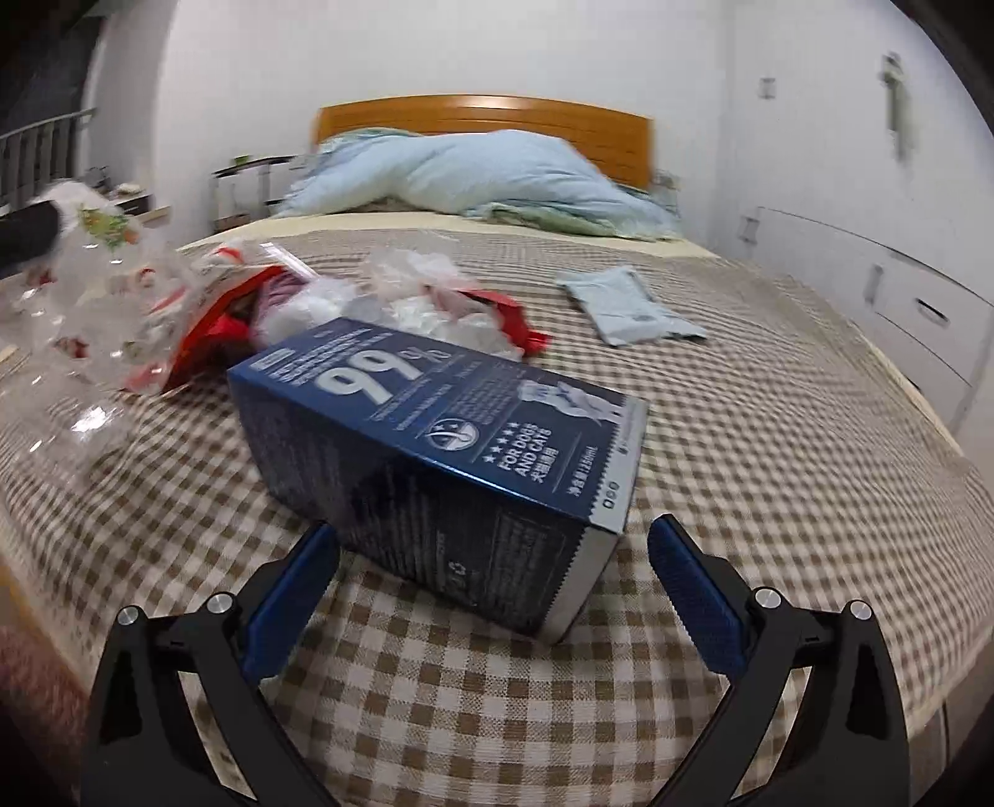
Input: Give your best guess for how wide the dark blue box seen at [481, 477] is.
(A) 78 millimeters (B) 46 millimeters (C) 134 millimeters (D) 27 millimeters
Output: A
